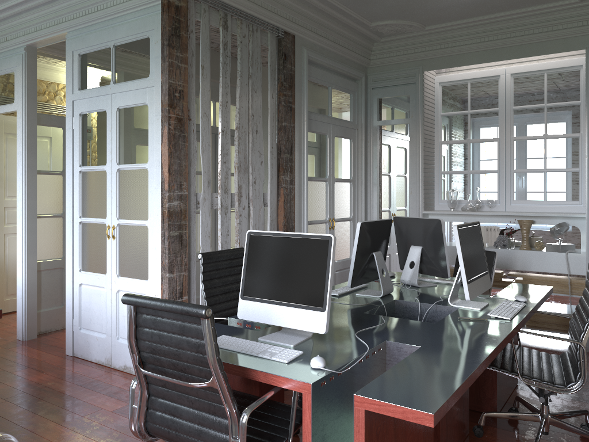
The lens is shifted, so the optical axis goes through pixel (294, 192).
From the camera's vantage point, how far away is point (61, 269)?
17.1 feet

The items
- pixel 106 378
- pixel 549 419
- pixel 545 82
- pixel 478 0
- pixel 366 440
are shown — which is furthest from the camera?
pixel 545 82

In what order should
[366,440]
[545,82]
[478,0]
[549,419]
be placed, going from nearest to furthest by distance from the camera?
[366,440], [549,419], [478,0], [545,82]

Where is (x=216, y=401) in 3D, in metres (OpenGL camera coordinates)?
(-0.27, -0.73, -1.78)

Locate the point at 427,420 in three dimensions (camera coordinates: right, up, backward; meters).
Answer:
(0.40, -0.69, -1.54)

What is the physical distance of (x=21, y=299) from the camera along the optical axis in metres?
4.80

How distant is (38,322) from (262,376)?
3.96m

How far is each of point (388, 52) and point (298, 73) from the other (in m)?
1.40

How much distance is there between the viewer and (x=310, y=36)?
459 cm

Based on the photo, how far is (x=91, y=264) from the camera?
4.23 meters

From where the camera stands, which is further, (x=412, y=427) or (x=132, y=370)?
(x=132, y=370)

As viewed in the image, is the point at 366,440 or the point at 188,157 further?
the point at 188,157

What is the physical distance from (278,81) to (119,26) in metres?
1.33

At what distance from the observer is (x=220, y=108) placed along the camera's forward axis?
3767mm

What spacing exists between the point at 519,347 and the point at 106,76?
141 inches

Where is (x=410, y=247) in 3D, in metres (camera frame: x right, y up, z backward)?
(0.85, -0.40, -3.70)

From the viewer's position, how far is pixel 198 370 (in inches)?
69.8

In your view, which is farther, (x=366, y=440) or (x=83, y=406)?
(x=83, y=406)

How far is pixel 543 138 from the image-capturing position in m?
4.98

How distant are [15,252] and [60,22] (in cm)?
296

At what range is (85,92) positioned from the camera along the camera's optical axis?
4231 mm

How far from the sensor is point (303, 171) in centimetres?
459

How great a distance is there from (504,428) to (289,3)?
11.3 ft
